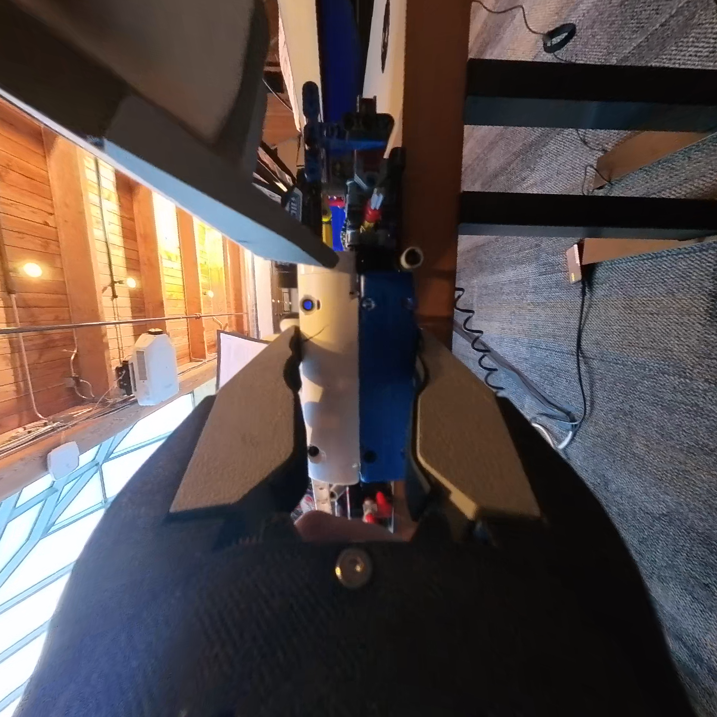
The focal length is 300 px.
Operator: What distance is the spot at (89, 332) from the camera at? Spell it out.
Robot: Three thousand one hundred ninety-five millimetres
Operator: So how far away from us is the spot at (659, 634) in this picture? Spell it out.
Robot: Forty-six millimetres
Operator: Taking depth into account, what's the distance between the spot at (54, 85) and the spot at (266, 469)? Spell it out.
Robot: Ninety-two millimetres
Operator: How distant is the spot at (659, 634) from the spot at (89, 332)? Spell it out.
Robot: Four thousand two hundred ninety-three millimetres
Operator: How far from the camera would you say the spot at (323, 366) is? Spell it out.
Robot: One hundred twenty-three millimetres
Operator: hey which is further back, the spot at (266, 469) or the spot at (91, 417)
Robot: The spot at (91, 417)
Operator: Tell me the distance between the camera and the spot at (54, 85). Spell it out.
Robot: Sixty-two millimetres
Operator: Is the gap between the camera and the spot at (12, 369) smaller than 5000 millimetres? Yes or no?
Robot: Yes
